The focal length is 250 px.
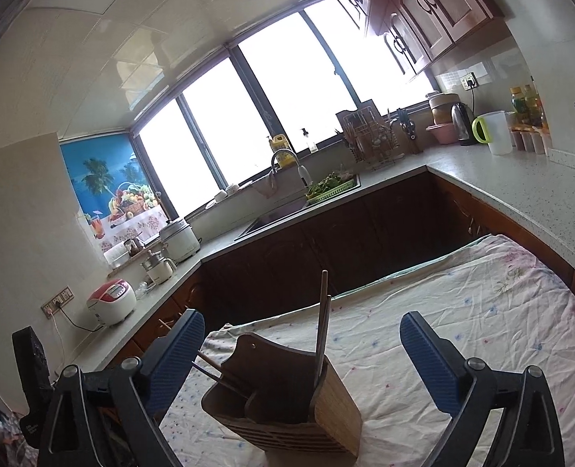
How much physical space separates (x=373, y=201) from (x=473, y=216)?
54.3 cm

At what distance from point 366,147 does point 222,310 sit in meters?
1.391

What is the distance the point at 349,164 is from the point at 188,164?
1.485m

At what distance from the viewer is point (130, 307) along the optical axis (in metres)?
1.136

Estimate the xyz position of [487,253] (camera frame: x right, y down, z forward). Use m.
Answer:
(0.392, 0.035, 0.364)

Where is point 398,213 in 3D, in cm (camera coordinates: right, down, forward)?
(54.1, -10.2, 112.1)

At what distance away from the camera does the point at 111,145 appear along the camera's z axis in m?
1.815

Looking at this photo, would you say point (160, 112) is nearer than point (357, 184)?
No

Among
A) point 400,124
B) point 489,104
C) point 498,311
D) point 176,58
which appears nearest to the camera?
point 498,311

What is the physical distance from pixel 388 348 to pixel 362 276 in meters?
1.015

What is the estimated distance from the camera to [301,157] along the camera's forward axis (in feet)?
5.499

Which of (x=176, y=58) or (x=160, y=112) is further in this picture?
(x=160, y=112)

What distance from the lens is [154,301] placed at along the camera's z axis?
1.147 metres

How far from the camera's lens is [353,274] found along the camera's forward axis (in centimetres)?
132.0

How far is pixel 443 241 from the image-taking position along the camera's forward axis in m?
1.091

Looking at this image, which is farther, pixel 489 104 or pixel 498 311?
pixel 489 104

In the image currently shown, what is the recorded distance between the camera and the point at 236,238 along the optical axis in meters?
1.535

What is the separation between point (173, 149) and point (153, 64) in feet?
2.949

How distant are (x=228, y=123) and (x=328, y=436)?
7.076 feet

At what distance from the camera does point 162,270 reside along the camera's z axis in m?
1.449

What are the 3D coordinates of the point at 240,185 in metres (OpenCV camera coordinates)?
(-0.398, -0.409, 2.043)

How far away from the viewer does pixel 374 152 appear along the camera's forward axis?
1.390 metres

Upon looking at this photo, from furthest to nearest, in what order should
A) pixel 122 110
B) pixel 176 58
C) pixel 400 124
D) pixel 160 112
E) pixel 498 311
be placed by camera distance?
pixel 160 112 > pixel 122 110 > pixel 176 58 > pixel 400 124 > pixel 498 311
